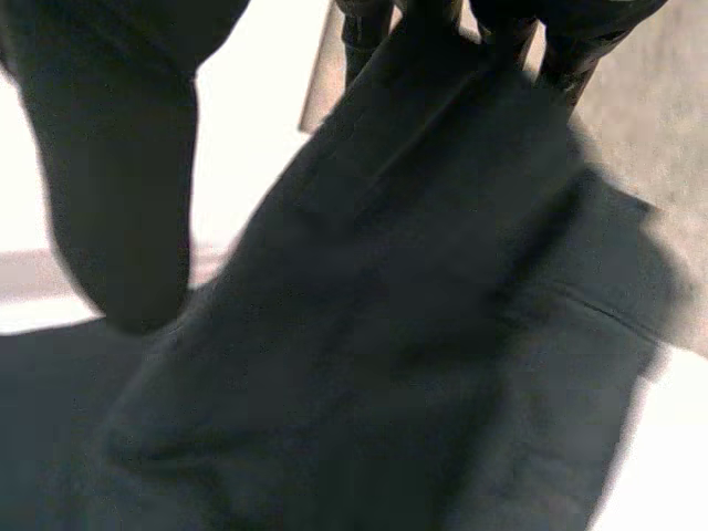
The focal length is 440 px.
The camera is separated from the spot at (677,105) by 55 cm.
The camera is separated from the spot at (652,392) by 46 cm.
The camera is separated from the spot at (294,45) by 87 cm.
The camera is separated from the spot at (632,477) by 34 cm.
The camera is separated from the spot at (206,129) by 80 cm.
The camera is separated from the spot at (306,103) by 97 cm.
